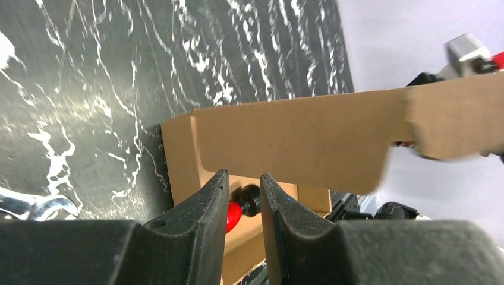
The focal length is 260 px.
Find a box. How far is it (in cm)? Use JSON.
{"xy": [298, 136], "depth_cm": 18.0}
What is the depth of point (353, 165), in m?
0.158
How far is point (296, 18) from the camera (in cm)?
52.2
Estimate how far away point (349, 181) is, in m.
0.161
